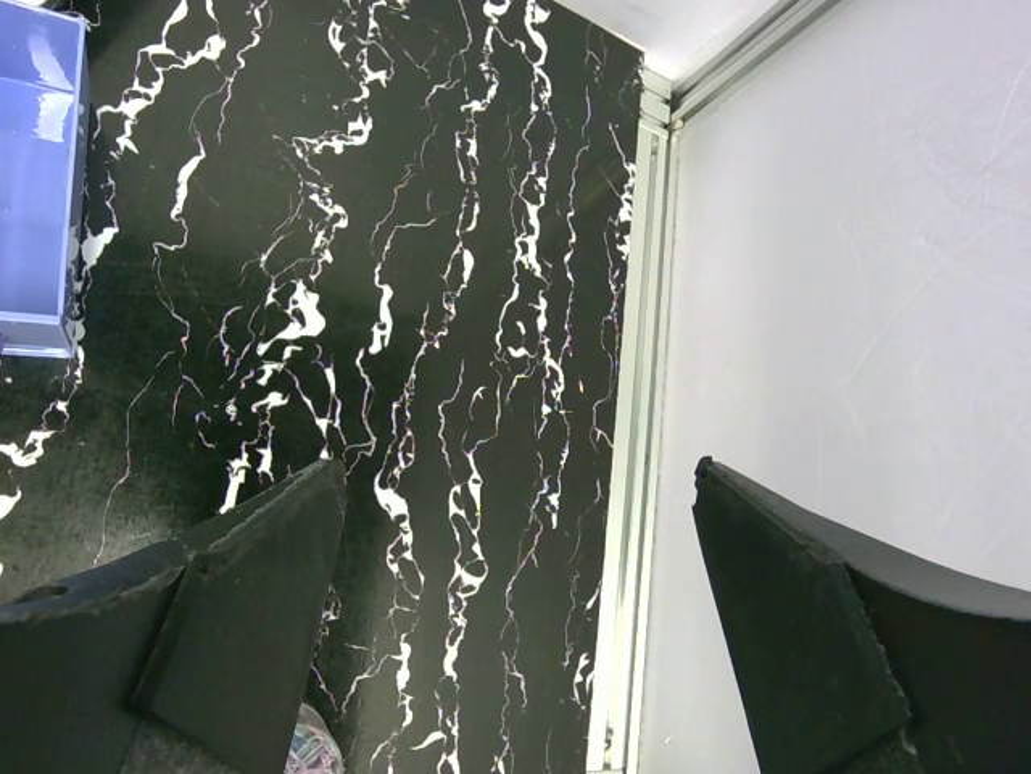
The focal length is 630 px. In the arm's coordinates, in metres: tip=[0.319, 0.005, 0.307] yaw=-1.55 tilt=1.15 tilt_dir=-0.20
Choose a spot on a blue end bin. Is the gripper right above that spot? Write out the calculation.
Blue end bin: at (44, 92)
Where the gripper would land: (312, 517)
Error right in the image ≈ -0.175 m
Error up in the image ≈ 0.245 m
Image right, in the arm's axes = (cos(yaw), sin(yaw)) = (cos(-1.55), sin(-1.55)) = (0.021, -1.000)
Image up, in the arm's axes = (-sin(yaw), cos(yaw)) = (1.000, 0.021)
Move = error right · image right + error up · image up = -0.175 · (0.021, -1.000) + 0.245 · (1.000, 0.021) = (0.241, 0.180) m
Target = tip + move = (0.319, 0.005) + (0.241, 0.180) = (0.560, 0.185) m
Length of the move = √(0.241² + 0.180²) = 0.301 m
Lined up (within 0.02 m)? 0.301 ≥ 0.02, so no
